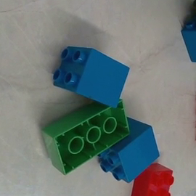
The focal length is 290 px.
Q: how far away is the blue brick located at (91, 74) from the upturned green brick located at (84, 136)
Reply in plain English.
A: Just about 4.8 centimeters.
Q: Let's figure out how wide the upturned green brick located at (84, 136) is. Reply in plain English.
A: Just about 3.6 centimeters.
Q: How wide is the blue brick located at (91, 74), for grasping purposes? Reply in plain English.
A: Roughly 3.2 centimeters.
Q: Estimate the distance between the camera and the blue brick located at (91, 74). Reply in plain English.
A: 19.2 centimeters or so.
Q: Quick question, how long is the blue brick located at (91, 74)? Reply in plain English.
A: Somewhere around 5.0 centimeters.
